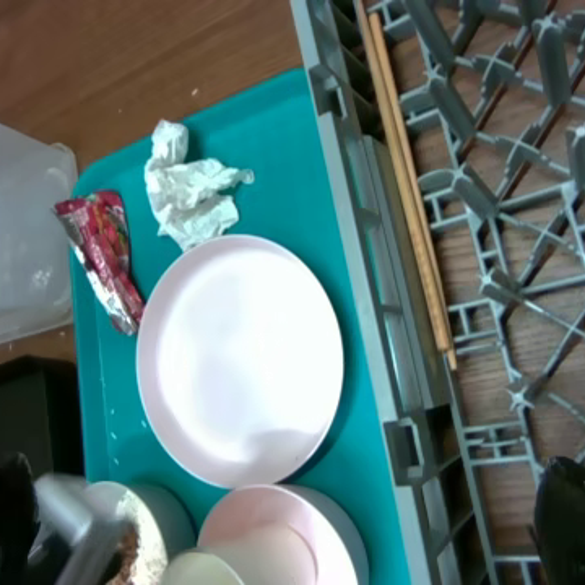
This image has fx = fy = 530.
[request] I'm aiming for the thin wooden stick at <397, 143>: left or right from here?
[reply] right
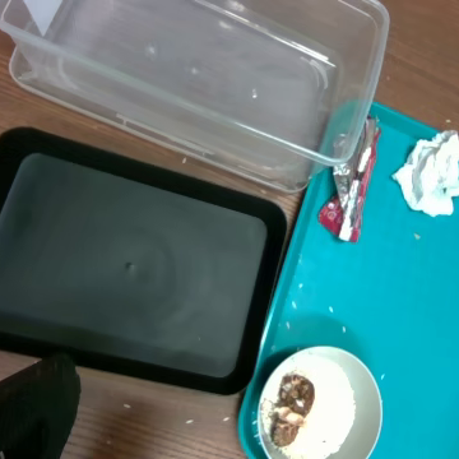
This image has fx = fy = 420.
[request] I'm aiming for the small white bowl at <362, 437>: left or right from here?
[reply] right
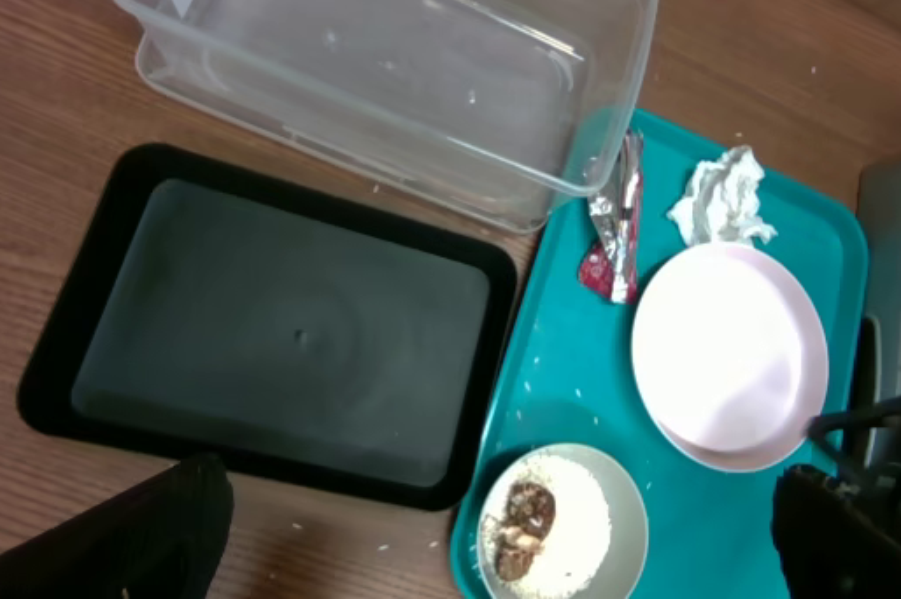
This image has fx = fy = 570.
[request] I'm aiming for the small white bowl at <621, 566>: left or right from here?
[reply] right
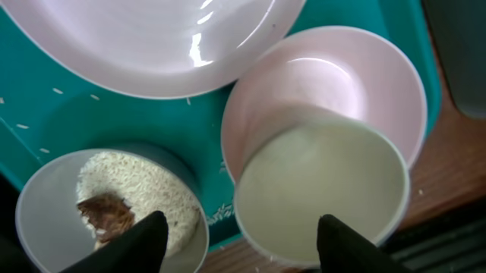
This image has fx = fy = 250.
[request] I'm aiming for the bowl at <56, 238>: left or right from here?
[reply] left
